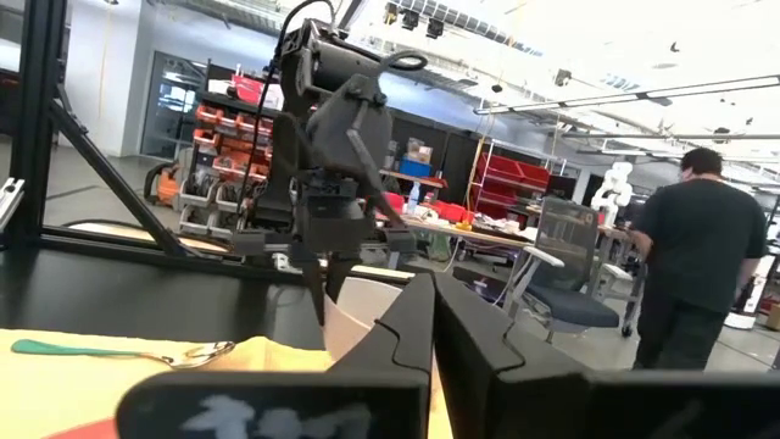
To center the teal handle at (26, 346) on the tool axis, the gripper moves 34.8 centimetres to the left and 17.9 centimetres down.
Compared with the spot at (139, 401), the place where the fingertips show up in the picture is higher.
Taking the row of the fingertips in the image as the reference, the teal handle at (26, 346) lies below it.
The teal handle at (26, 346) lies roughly 43.9 centimetres from the fingertips.
